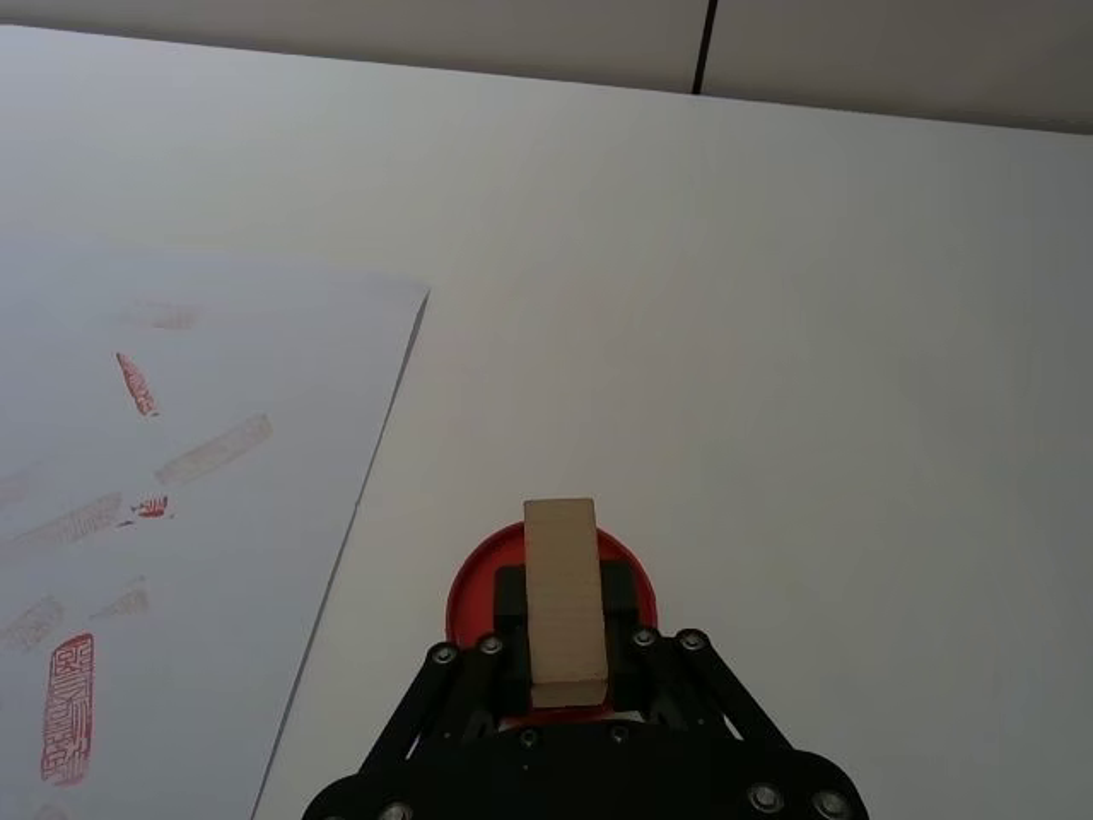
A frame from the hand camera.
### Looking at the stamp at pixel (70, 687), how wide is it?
1.4 cm

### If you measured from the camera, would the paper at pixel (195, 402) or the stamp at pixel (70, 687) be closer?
the stamp

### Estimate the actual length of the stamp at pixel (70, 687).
4.2 cm

